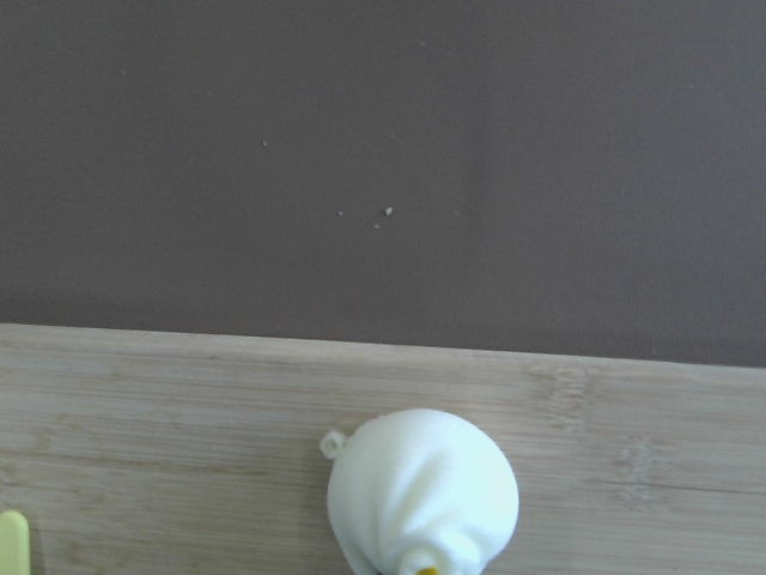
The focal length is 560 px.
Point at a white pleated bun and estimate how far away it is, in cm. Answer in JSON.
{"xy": [420, 491], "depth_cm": 13.8}
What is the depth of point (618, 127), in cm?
17.1
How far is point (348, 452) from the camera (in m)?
0.151
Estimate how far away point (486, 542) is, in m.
0.139
